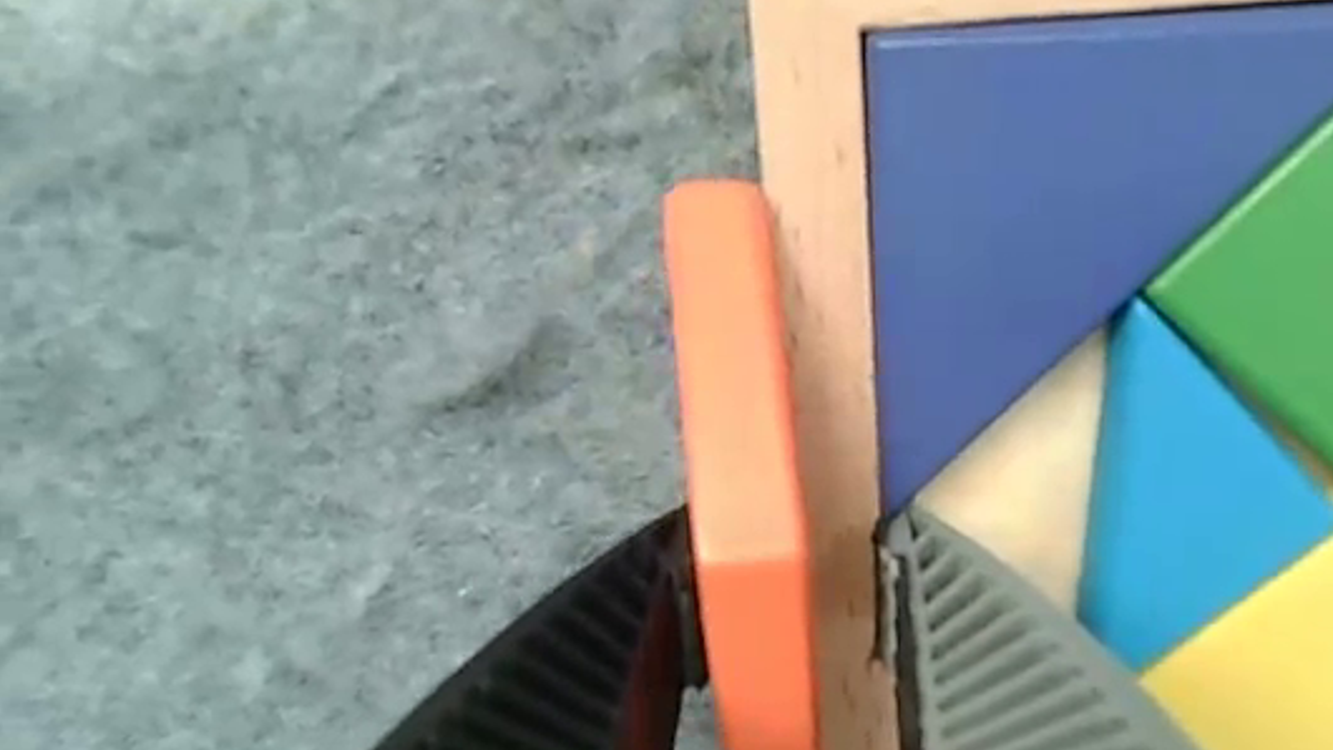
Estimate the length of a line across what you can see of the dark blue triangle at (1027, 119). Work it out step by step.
Physical size ≈ 3.1 cm
Edges: (944, 28), (1161, 266)
Size in the image = √((1161 − 944)² + (266 − 28)²) = 322 px
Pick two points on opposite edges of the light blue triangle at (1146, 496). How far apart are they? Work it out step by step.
Physical size ≈ 2.3 cm
Edges: (1084, 554), (1245, 406)
Size in the image = √((1245 − 1084)² + (554 − 406)²) = 219 px
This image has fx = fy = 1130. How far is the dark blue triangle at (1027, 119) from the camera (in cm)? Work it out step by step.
Depth = focal length × physical size ÷ size in the image = 1130 × 3.1 ÷ 322 = 10.9 cm
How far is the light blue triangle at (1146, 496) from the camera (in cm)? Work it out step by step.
Depth = focal length × physical size ÷ size in the image = 1130 × 2.3 ÷ 219 = 11.9 cm
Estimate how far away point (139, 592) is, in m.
0.131
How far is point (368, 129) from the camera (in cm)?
11.0
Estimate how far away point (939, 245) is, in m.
0.110
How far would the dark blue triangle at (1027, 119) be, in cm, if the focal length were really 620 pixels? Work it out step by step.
Depth = focal length × physical size ÷ size in the image = 620 × 3.1 ÷ 322 = 6.0 cm
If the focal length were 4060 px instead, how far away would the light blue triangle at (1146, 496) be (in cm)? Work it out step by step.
Depth = focal length × physical size ÷ size in the image = 4060 × 2.3 ÷ 219 = 42.6 cm
